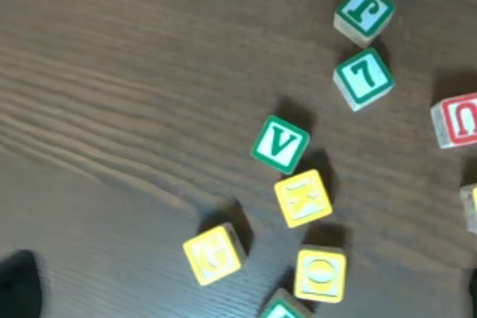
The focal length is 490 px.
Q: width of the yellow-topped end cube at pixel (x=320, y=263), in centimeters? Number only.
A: 3.1
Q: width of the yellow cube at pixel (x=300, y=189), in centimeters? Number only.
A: 3.0
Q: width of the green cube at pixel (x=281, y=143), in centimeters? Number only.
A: 3.0
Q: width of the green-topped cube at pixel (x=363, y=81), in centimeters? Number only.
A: 3.3
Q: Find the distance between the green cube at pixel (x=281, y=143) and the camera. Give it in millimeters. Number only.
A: 323
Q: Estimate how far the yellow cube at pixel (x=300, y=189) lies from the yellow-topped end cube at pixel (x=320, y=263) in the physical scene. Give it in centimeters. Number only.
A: 4.7
